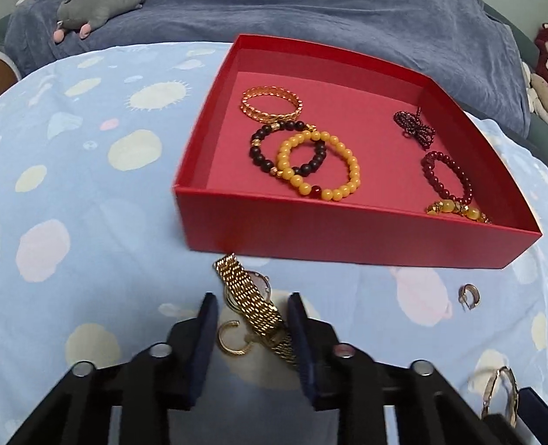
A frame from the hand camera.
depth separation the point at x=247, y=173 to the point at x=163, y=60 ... 12 cm
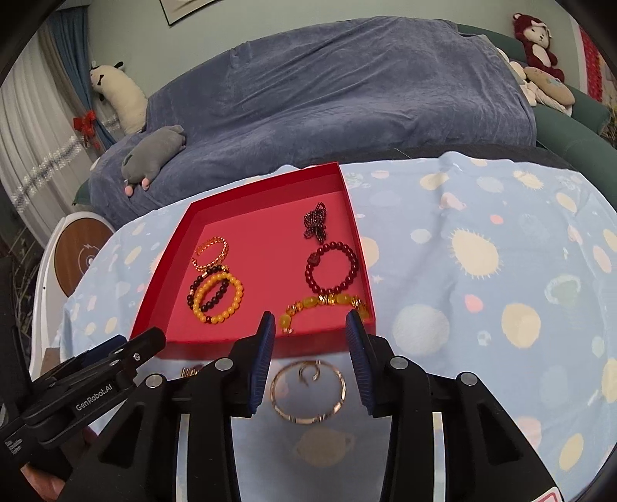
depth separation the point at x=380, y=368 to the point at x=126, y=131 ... 113 cm
